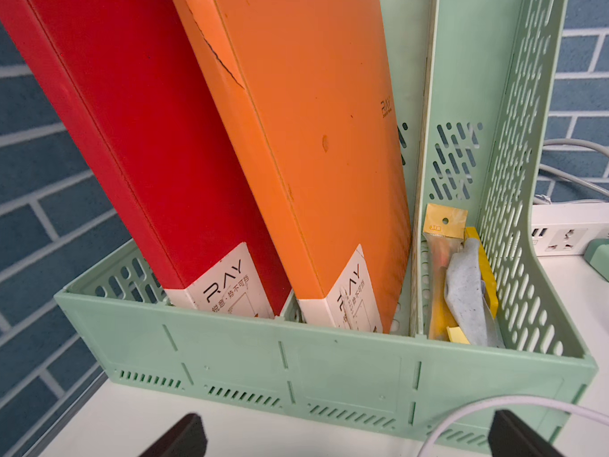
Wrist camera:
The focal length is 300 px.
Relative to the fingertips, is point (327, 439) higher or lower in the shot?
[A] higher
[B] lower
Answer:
B
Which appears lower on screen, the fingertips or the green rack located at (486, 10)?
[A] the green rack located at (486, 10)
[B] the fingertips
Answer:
B
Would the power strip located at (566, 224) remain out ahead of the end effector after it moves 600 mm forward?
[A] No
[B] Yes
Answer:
A
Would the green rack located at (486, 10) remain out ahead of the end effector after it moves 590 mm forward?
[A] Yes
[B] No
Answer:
B
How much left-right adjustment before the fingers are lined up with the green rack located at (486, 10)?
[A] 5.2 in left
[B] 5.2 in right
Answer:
B
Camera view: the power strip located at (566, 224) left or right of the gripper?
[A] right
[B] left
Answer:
A
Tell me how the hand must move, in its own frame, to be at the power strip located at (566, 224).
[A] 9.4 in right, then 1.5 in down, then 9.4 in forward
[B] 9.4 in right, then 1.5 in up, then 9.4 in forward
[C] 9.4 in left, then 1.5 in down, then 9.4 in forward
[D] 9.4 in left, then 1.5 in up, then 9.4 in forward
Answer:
A
